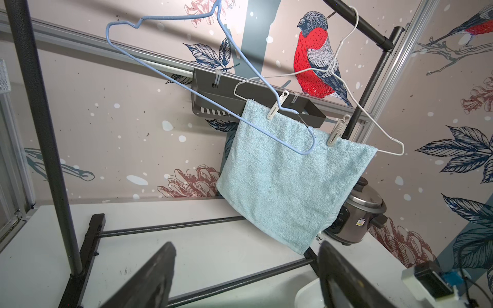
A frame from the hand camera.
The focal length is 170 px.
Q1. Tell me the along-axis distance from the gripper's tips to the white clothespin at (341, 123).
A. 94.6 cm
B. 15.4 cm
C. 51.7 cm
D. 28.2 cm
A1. D. 28.2 cm

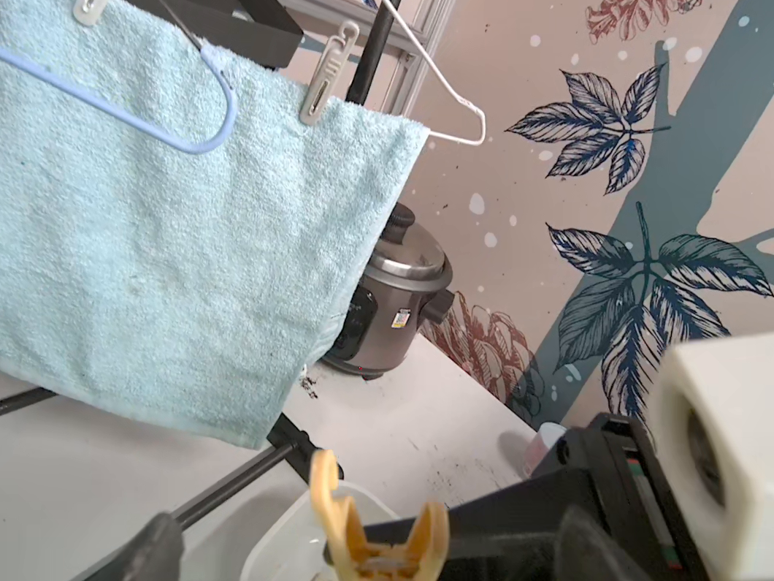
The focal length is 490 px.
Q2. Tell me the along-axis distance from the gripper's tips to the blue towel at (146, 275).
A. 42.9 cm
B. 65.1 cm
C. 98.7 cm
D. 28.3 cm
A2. D. 28.3 cm

